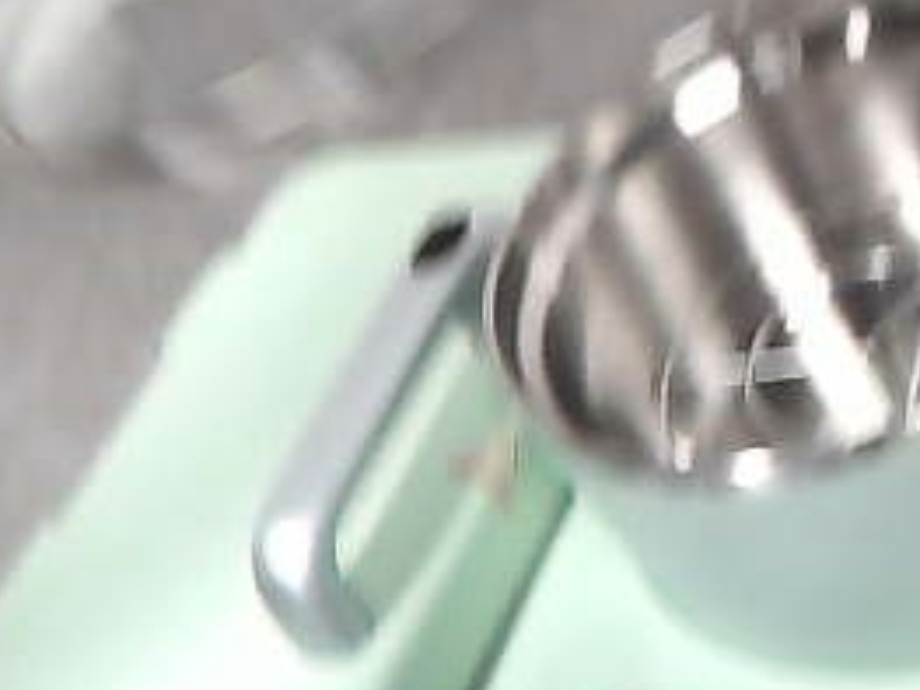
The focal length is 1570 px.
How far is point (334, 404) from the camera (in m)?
0.417
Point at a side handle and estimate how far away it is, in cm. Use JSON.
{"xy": [306, 590], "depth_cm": 40.2}
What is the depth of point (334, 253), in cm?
52.9
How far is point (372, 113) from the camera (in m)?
0.742
